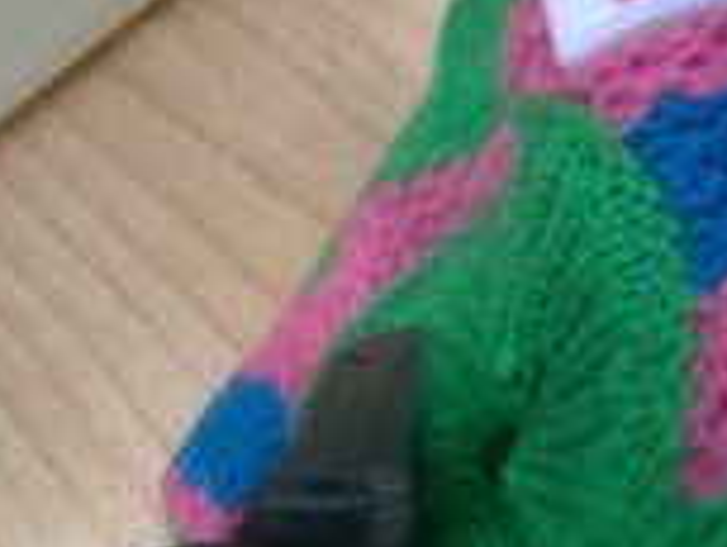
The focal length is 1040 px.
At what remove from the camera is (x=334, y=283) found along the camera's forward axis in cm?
11.7

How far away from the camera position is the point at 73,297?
158 millimetres

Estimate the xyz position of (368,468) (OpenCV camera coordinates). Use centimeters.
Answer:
(0.1, 1.5, 7.7)

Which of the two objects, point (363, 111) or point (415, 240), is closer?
point (415, 240)

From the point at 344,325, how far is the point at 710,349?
4.4cm

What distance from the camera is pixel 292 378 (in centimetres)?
10.8

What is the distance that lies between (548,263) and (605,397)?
1.4 centimetres

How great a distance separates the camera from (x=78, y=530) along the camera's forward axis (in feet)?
0.464

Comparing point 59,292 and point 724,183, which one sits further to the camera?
point 59,292

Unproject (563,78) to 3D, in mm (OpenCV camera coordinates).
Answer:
(18, -17, 93)

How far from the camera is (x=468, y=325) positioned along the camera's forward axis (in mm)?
93

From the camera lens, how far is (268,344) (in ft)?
0.377

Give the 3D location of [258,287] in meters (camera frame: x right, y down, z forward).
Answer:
(-0.014, 0.002, 0.151)

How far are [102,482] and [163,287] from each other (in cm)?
2.9

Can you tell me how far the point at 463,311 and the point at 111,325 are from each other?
0.246 feet

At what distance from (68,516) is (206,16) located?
8.2cm

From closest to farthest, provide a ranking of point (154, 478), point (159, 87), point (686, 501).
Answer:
point (686, 501) → point (154, 478) → point (159, 87)

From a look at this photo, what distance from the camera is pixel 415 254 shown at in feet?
0.353

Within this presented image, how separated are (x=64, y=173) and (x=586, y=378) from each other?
11.1cm

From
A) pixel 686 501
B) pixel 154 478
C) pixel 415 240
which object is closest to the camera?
pixel 686 501

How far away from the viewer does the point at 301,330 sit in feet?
0.374

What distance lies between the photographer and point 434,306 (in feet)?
0.321

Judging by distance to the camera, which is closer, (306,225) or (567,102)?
(567,102)
